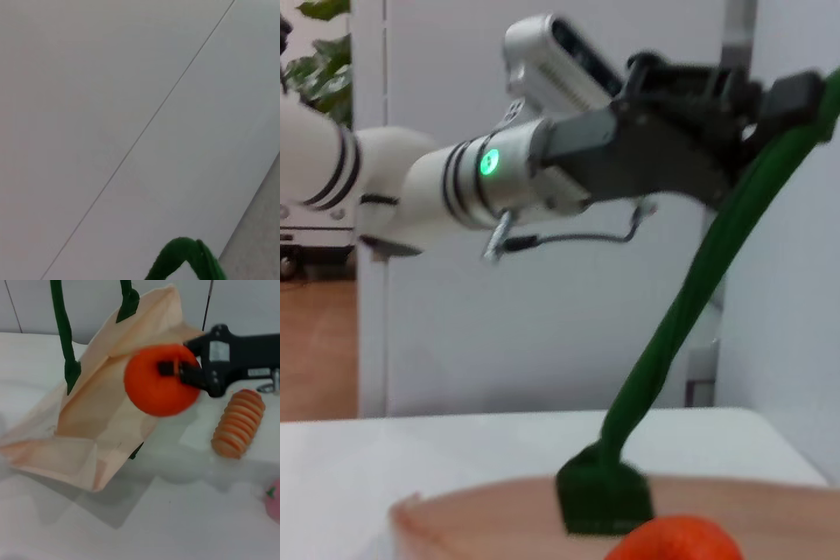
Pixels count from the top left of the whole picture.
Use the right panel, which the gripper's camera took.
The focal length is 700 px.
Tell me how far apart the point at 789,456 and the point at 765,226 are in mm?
261

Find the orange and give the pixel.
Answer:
[674,541]

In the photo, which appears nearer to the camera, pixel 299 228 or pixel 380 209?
pixel 380 209

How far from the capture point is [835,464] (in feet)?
2.310

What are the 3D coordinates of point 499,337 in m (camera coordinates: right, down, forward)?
(-0.074, 0.071, 0.862)

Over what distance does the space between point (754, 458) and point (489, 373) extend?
12.61 inches

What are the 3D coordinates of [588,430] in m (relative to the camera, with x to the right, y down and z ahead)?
(0.031, 0.165, 0.774)

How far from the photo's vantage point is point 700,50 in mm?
835

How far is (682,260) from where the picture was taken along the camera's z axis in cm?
90.9

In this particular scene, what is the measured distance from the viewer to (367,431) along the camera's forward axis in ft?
2.452

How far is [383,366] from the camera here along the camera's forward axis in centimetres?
82.2

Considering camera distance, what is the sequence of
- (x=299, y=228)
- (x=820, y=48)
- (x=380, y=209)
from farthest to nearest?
(x=299, y=228) > (x=820, y=48) > (x=380, y=209)

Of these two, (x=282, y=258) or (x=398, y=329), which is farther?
(x=282, y=258)

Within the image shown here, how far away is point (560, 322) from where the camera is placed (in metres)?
0.881

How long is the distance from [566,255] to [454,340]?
0.171 m

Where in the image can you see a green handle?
(678, 337)

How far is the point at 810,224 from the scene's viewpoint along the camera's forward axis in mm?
748

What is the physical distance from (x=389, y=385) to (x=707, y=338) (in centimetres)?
43.5

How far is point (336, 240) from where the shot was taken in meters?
3.857
